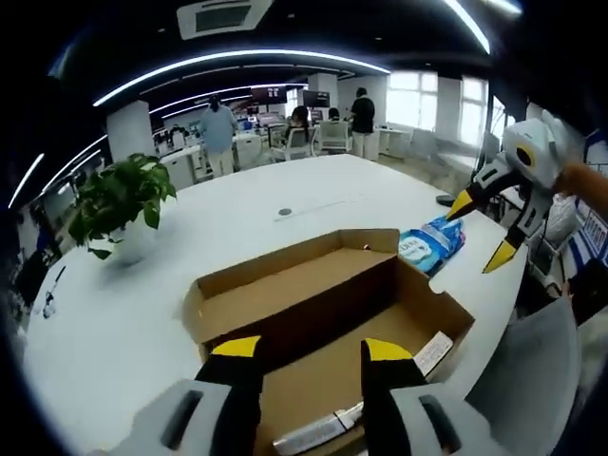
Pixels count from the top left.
(1) For the pack located at (x=432, y=244) and pixel (x=327, y=286), whose distance to the camera is larger? Use a full sentence.
Solution: Of the pack located at (x=432, y=244) and pixel (x=327, y=286), the camera is farther from the pack located at (x=432, y=244).
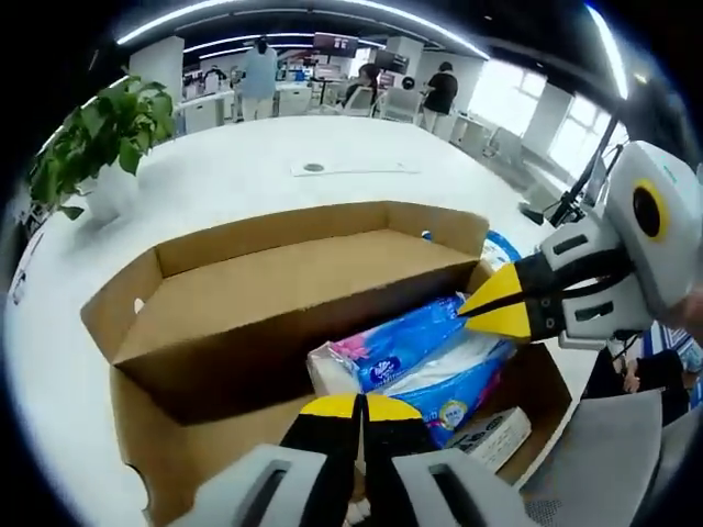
(2) For the shoe box located at (x=165, y=329) and the white table located at (x=275, y=187), whose distance to the camera is larger? Use a full sentence.
Solution: Of the shoe box located at (x=165, y=329) and the white table located at (x=275, y=187), the camera is farther from the white table.
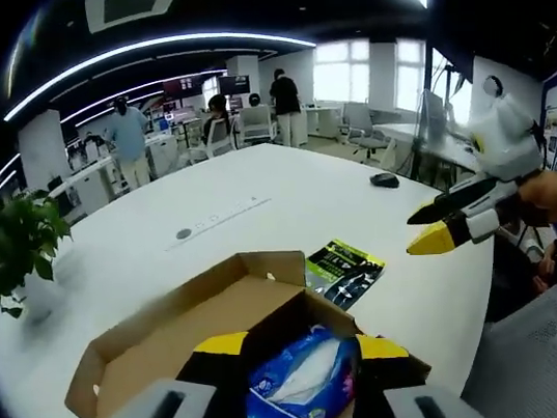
(3) For the blue soft pack located at (x=298, y=385) and the pouch located at (x=344, y=271), whose distance to the camera is larger? Use a full sentence.
Solution: Of the blue soft pack located at (x=298, y=385) and the pouch located at (x=344, y=271), the camera is farther from the pouch.
